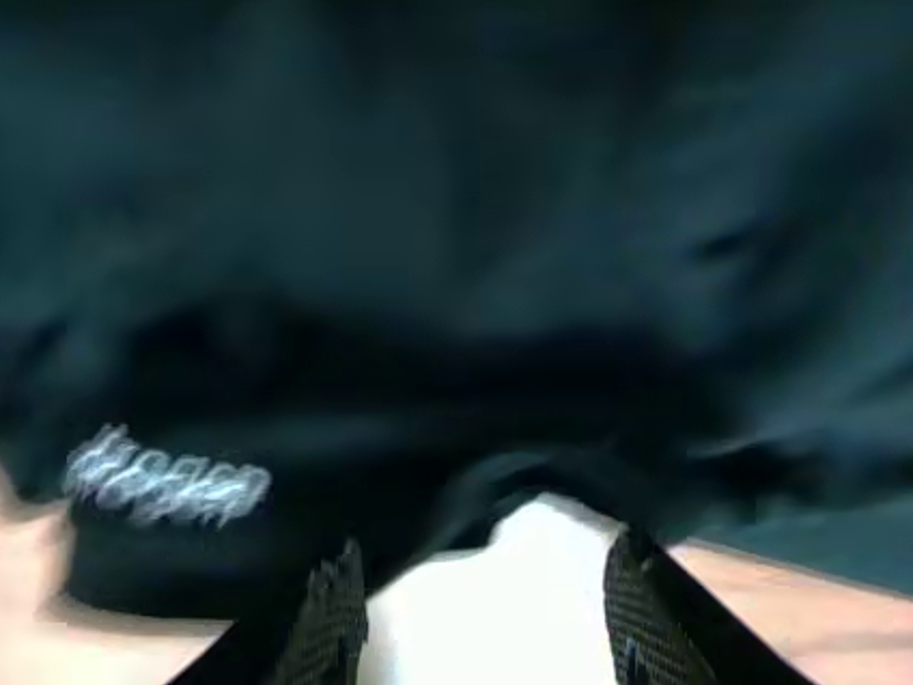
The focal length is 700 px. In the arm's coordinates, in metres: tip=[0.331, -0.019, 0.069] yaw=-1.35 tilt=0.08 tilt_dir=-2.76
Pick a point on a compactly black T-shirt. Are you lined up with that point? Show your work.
Compactly black T-shirt: at (382, 231)
Where the gripper would land: (477, 296)
Error right in the image ≈ -0.021 m
Error up in the image ≈ 0.017 m
Image right, in the arm's axes = (cos(yaw), sin(yaw)) = (cos(-1.35), sin(-1.35)) = (0.219, -0.976)
Image up, in the arm's axes = (-sin(yaw), cos(yaw)) = (0.976, 0.219)
Move = error right · image right + error up · image up = -0.021 · (0.219, -0.976) + 0.017 · (0.976, 0.219) = (0.012, 0.024) m
New position = tip + move = (0.331, -0.019) + (0.012, 0.024) = (0.343, 0.005) m
Distance to move = √(0.012² + 0.024²) = 0.027 m
Lined up (within 0.02 m)? 0.027 ≥ 0.02, so no
